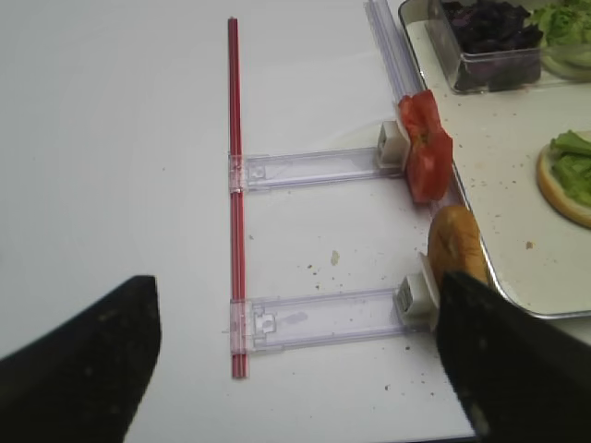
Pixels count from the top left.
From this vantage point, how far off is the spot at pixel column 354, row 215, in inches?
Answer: 14.9 inches.
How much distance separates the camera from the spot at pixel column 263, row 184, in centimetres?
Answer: 40.1 centimetres.
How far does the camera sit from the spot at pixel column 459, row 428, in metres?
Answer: 0.290 metres.
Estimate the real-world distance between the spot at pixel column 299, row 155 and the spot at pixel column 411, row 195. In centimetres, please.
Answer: 10.6 centimetres.
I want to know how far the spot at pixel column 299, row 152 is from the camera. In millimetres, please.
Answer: 419 millimetres.
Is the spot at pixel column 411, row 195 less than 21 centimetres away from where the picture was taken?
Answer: No.
